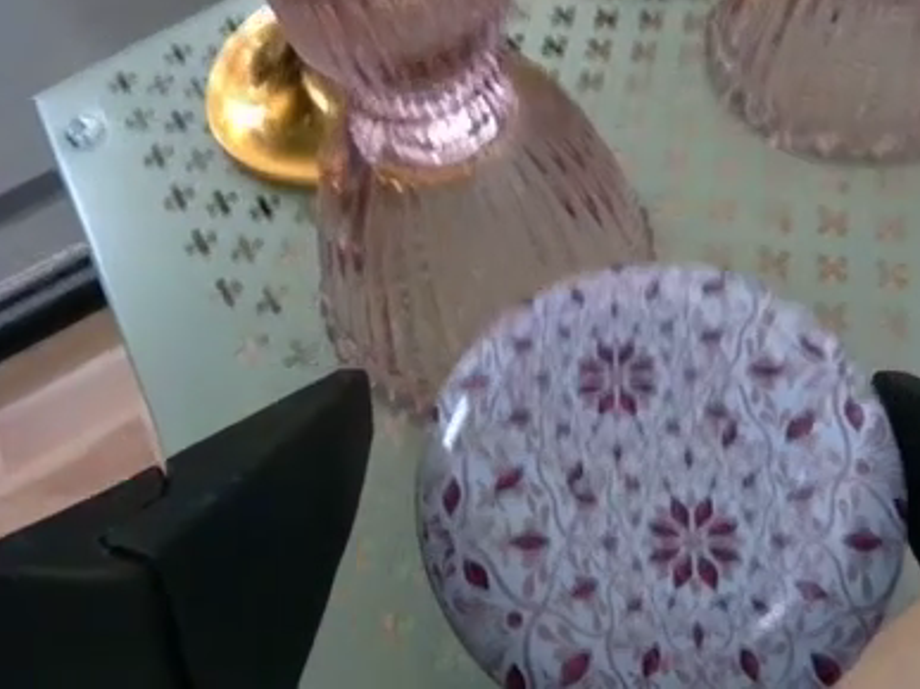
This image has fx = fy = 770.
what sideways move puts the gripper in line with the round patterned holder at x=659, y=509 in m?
right 0.002
